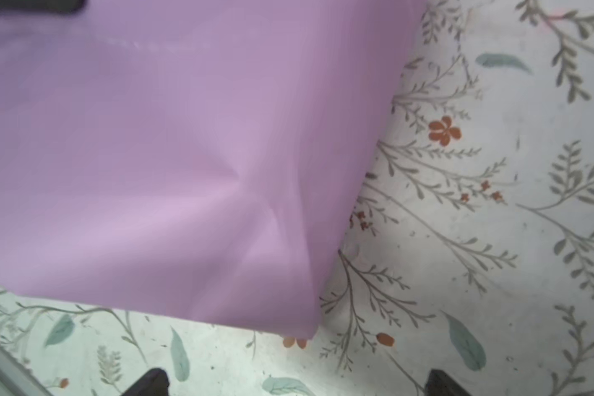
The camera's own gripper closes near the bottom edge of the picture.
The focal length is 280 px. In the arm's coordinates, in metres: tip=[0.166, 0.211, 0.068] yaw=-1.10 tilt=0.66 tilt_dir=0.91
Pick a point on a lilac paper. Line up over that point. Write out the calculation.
Lilac paper: at (136, 151)
Going straight down, the gripper lands at: (328, 342)
Offset right in the image ≈ -0.033 m
Offset up in the image ≈ 0.067 m
Image right, in the arm's axes = (cos(yaw), sin(yaw)) = (cos(-1.10), sin(-1.10)) = (0.454, -0.891)
Image up, in the arm's axes = (-sin(yaw), cos(yaw)) = (0.891, 0.454)
Move = offset right · image right + offset up · image up = -0.033 · (0.454, -0.891) + 0.067 · (0.891, 0.454) = (0.045, 0.060) m
New position = tip + move = (0.166, 0.211) + (0.045, 0.060) = (0.211, 0.271) m
Length of the move = √(0.045² + 0.060²) = 0.075 m
Lined up before the move (within 0.02 m)? 0.075 ≥ 0.02, so no
